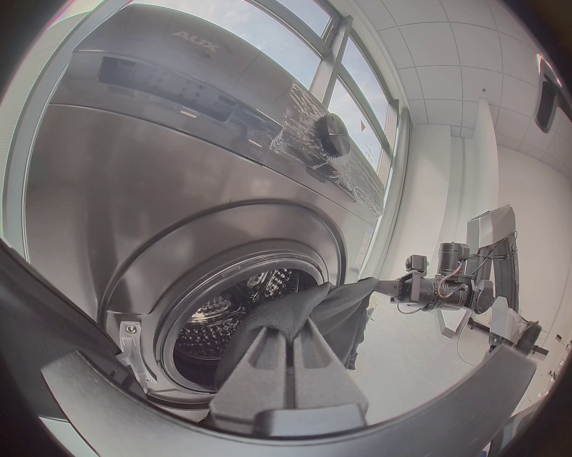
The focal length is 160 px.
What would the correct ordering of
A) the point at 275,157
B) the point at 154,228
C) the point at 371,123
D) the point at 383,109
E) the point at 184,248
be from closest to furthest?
the point at 154,228, the point at 184,248, the point at 275,157, the point at 371,123, the point at 383,109

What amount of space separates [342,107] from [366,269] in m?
1.924

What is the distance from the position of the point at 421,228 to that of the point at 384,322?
146.4 centimetres

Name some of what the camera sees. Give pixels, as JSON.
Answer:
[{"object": "black garment", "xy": [333, 309]}]

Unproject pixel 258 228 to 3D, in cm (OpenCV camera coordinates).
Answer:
(-3.0, 0.1, 17.0)

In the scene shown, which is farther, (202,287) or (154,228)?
(202,287)

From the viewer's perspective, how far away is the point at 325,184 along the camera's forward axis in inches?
8.03

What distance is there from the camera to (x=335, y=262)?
307mm

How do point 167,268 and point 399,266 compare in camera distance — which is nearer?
point 167,268

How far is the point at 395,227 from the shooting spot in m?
2.000

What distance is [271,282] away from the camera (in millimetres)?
607

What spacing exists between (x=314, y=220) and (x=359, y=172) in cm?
13.4

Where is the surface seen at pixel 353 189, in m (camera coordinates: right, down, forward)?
(0.117, -0.067, 0.250)

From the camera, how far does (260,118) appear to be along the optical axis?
0.391ft

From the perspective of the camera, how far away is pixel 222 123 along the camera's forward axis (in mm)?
107

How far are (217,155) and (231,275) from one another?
120mm

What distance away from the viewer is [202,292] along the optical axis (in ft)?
0.468

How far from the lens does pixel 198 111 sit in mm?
92
